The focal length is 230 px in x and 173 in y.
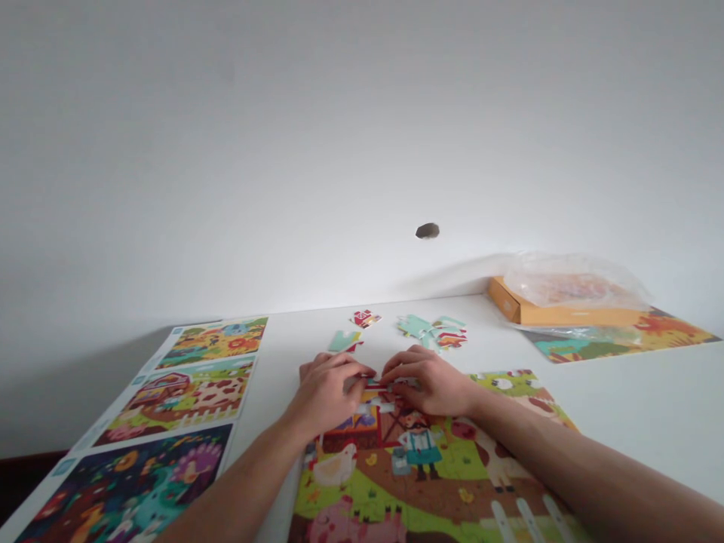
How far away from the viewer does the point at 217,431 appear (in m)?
0.31

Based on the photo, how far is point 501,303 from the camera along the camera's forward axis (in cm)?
45.3

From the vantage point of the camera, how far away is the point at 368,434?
280 mm

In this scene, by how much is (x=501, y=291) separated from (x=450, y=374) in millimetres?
269

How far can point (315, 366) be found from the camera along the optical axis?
342 millimetres

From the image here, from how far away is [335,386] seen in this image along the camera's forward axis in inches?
11.46

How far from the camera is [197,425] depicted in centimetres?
31.8

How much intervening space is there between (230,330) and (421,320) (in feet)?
1.22

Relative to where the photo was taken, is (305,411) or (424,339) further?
(424,339)

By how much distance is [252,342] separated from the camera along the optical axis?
1.475ft

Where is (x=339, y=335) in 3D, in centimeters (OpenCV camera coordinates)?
(-4.0, 15.4, 44.3)

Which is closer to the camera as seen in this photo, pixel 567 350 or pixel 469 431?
pixel 469 431

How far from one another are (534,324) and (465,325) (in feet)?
0.39

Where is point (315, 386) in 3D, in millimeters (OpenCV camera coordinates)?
(-54, 181, 292)

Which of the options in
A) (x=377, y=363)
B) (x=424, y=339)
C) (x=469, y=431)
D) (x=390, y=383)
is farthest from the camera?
(x=424, y=339)

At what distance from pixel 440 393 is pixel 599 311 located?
36.9cm

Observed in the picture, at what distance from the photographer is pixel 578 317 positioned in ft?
1.25

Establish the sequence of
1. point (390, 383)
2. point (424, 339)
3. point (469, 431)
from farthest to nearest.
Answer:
point (424, 339), point (390, 383), point (469, 431)

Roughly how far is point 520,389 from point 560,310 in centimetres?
20.2

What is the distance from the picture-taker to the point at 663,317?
1.261 feet

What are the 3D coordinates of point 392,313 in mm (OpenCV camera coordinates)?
(67, 116, 493)

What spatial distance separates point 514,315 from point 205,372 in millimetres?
532
